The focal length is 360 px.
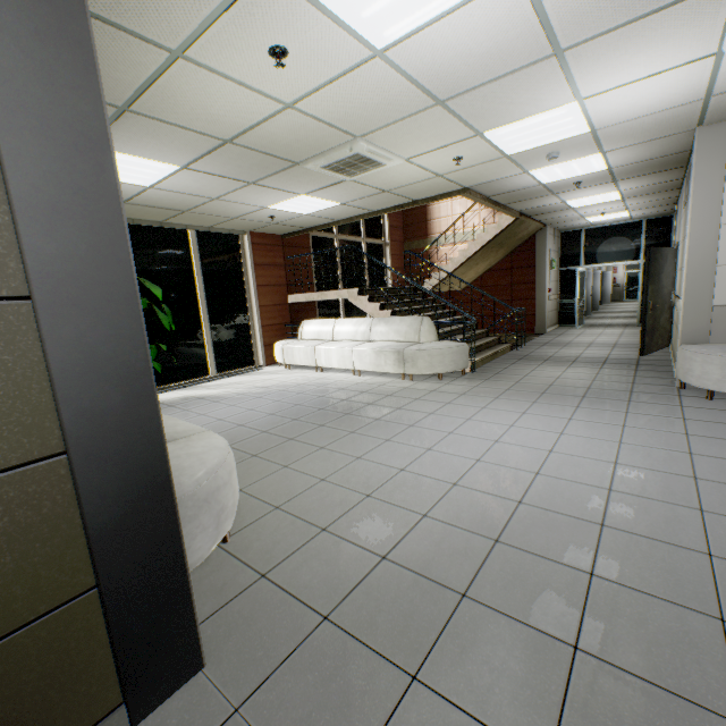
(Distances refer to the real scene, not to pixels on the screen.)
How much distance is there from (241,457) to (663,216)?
13.4m

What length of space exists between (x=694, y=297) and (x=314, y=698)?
19.9ft

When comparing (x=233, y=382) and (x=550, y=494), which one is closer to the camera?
(x=550, y=494)

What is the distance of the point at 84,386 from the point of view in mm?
1198

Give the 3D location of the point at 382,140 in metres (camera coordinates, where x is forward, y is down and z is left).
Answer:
(4.15, -2.55, -0.23)

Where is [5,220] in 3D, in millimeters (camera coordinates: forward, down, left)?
(1054, -413, 1039)

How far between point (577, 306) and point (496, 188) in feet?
22.9

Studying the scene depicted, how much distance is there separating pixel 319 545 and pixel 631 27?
420cm

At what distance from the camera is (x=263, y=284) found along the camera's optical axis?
9102mm

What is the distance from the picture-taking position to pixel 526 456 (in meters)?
3.32

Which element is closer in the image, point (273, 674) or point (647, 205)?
point (273, 674)

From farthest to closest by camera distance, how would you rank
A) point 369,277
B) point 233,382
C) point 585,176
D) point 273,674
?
point 369,277
point 233,382
point 585,176
point 273,674

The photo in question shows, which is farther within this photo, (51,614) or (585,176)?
(585,176)

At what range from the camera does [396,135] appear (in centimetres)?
406

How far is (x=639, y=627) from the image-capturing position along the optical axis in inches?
63.8

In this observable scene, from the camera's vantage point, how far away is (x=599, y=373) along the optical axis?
6070 mm

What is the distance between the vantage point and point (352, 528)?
2.47m

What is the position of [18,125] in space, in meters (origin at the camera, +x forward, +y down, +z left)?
(1.04, -0.68, 0.99)

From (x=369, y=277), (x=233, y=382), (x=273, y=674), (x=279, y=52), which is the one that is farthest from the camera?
(x=369, y=277)

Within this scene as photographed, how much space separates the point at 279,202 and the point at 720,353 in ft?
21.9

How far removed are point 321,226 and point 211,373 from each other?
427 cm

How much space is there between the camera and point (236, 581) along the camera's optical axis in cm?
207

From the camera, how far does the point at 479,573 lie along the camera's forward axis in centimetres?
200
